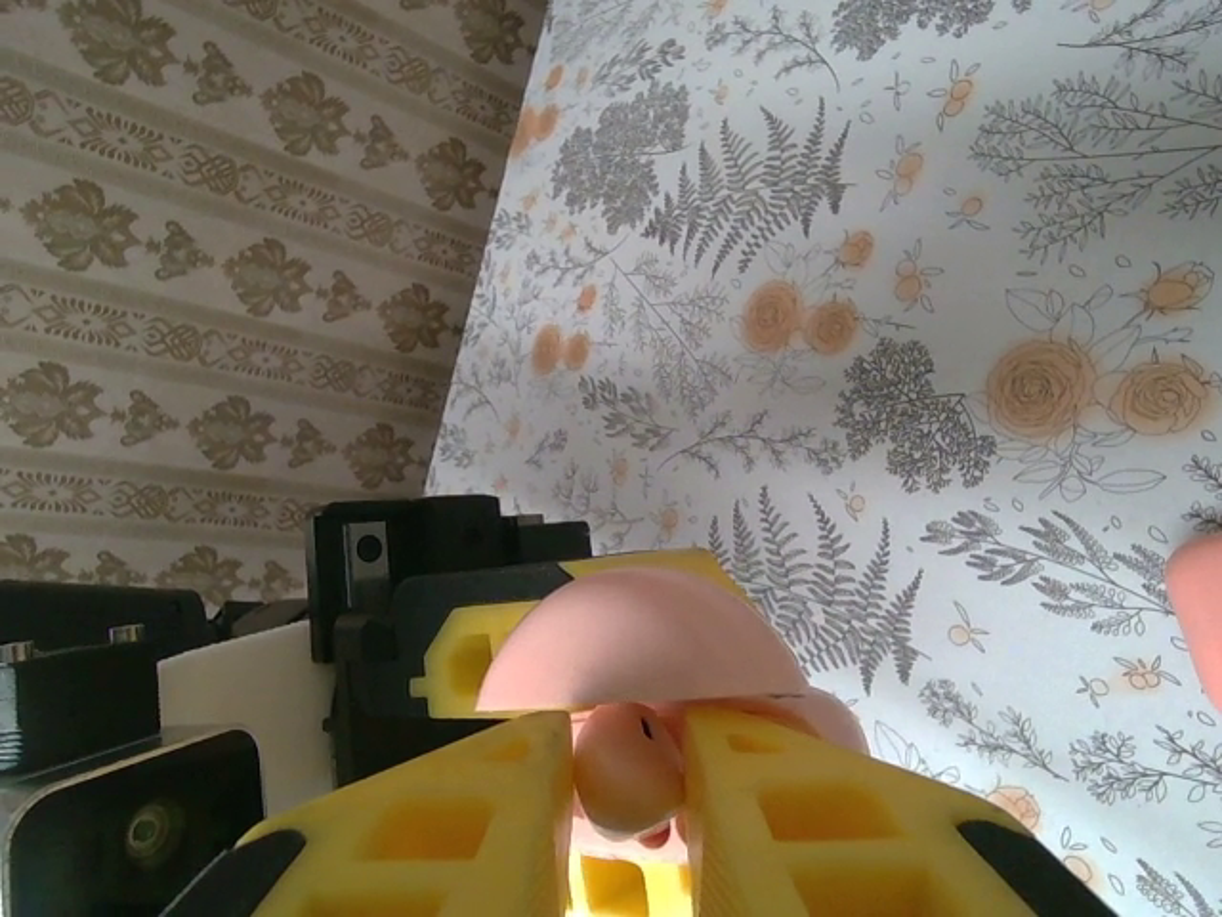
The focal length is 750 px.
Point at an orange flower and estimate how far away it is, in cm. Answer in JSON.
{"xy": [770, 323], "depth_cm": 40.5}
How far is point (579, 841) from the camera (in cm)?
10.9
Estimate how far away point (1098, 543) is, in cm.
27.0
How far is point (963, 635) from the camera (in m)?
0.303
